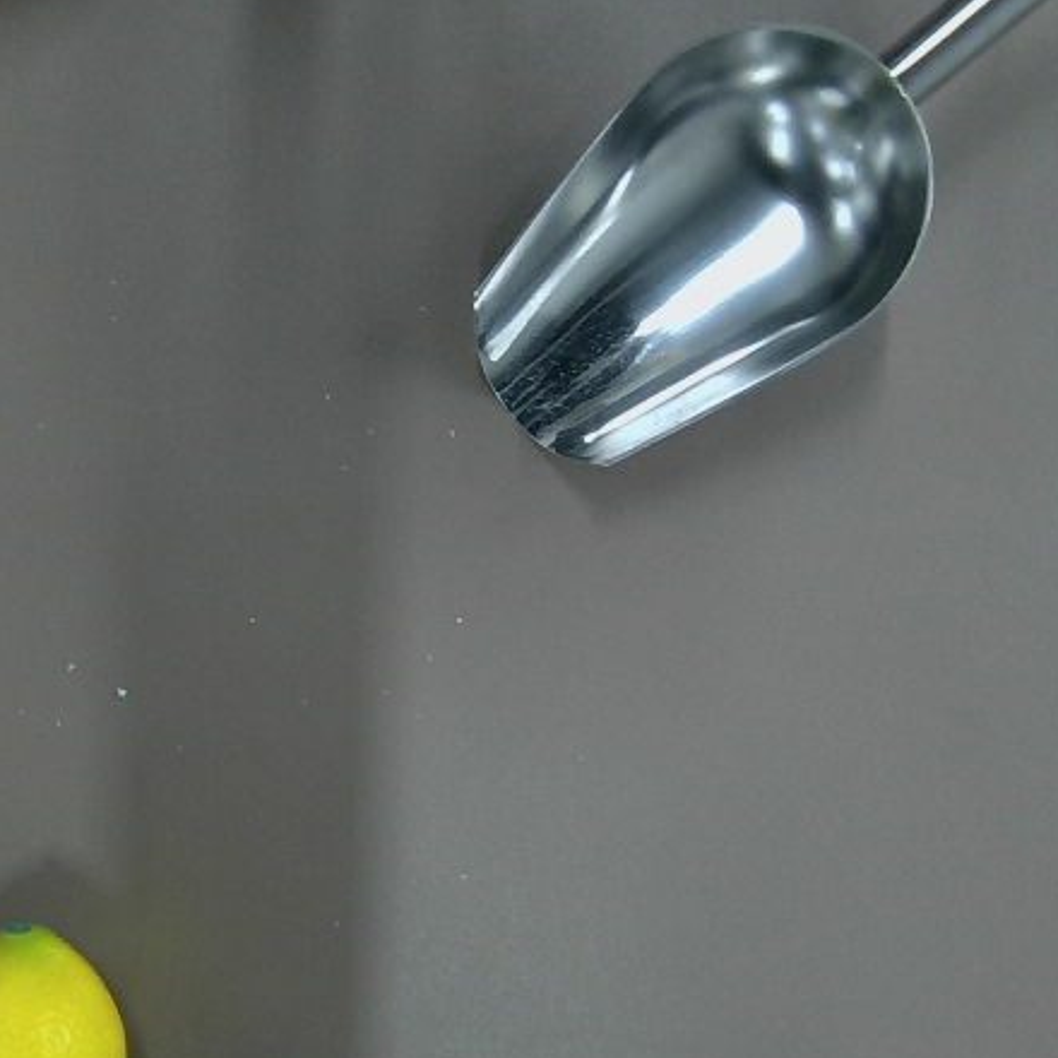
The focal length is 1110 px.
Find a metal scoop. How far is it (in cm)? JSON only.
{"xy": [746, 210], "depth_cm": 34.7}
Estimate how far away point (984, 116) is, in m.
0.368
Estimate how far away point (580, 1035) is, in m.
0.377
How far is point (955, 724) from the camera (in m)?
0.371
